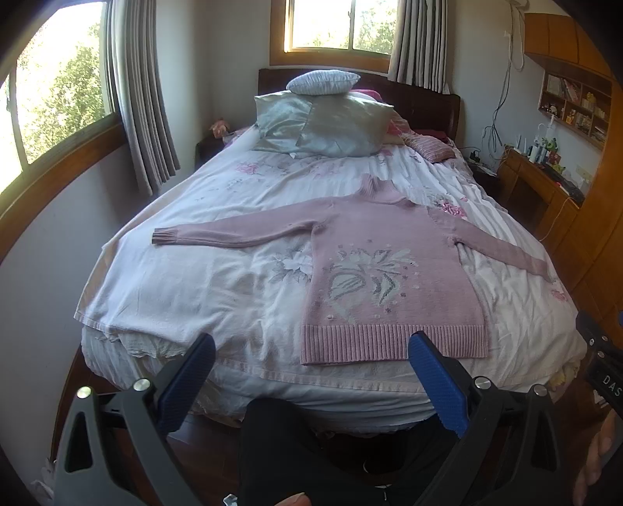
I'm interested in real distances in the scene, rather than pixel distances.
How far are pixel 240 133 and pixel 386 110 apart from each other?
115.7 centimetres

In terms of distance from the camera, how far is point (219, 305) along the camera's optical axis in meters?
0.475

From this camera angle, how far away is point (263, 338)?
45.7 cm

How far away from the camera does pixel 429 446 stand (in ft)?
1.187

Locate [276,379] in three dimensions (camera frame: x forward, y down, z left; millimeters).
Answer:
(439, 230, 70)

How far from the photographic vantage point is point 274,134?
116.7 cm

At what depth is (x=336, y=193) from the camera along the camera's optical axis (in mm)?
826

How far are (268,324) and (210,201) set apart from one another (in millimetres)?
494

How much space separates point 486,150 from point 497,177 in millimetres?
375

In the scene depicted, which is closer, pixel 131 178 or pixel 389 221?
pixel 389 221

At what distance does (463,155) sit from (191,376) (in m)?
2.632

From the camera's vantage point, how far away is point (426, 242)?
0.655 m

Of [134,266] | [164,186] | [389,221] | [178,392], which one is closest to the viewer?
[178,392]

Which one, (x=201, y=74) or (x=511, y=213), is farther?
(x=511, y=213)

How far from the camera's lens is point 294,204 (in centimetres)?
76.4

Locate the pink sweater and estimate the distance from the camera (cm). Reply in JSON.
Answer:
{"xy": [389, 280], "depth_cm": 55.1}

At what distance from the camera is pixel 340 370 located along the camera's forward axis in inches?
17.35

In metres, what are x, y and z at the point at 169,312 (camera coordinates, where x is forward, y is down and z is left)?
(0.454, 0.104, 0.311)

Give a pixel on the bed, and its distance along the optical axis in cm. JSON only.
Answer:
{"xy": [187, 280], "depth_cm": 49.4}
